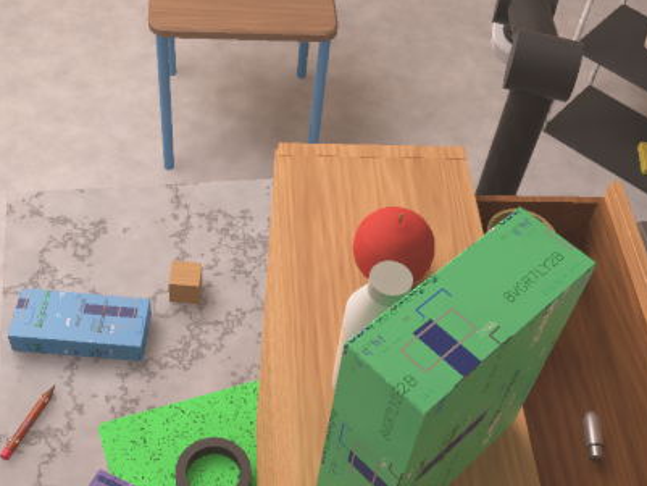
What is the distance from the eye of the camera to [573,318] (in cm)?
96.8

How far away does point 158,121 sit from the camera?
2592mm

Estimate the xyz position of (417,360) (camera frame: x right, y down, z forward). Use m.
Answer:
(0.052, 0.066, 0.511)

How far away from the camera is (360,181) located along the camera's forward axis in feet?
2.89

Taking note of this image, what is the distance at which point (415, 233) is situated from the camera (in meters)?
0.76

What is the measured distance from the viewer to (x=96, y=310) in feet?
4.54

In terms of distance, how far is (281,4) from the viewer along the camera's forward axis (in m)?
2.23

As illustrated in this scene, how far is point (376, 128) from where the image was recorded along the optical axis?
2659 millimetres

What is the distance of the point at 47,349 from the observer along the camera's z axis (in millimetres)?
1367

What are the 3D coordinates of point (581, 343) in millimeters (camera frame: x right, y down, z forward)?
(268, 104, 948)

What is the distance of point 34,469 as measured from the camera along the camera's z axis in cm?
125.6

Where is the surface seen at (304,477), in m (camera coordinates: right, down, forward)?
(-0.014, 0.175, 0.680)
